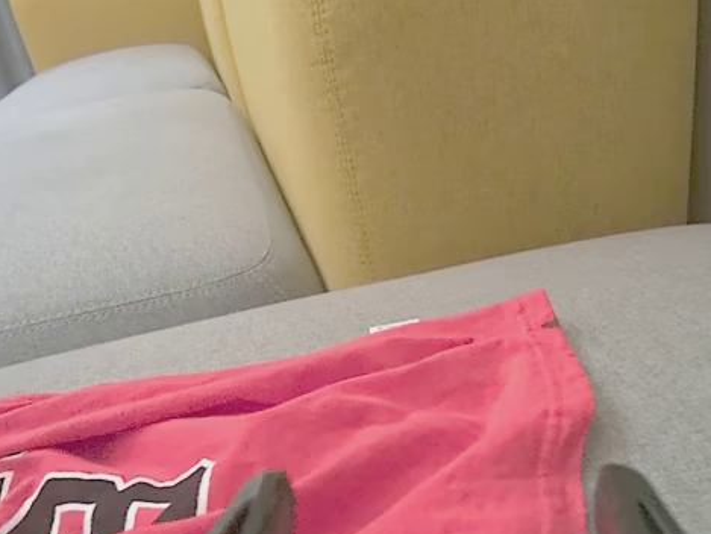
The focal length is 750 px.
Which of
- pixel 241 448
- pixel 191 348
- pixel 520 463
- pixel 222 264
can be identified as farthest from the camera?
pixel 222 264

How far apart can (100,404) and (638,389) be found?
8.37 inches

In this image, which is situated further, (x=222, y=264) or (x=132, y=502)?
(x=222, y=264)

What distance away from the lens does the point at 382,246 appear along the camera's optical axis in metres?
0.60

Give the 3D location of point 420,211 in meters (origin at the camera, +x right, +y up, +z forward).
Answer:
(0.050, 0.040, 0.584)

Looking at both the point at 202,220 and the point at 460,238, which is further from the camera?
the point at 202,220

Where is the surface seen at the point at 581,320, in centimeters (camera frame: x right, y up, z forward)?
(10.7, -2.4, 34.9)

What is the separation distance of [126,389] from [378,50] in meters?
0.32

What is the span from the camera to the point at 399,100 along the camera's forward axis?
1.821 feet

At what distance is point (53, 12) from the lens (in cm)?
277.0

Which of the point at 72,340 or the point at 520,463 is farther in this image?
the point at 72,340

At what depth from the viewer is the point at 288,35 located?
0.58 meters

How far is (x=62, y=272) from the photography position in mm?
654

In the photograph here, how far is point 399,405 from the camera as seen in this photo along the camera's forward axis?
10.78 inches

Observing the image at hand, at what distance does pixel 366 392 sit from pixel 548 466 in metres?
0.08

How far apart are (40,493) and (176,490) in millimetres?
55

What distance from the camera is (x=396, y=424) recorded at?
25.7 cm

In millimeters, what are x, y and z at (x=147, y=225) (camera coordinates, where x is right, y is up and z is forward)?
(-183, 33, 710)

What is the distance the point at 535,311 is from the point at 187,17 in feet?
8.61

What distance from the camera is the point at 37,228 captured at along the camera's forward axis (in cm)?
73.6

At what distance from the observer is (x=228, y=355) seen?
37.9 centimetres

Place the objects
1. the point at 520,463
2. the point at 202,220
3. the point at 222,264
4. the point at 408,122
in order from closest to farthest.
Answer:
the point at 520,463, the point at 408,122, the point at 222,264, the point at 202,220

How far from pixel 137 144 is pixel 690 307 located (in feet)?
2.78
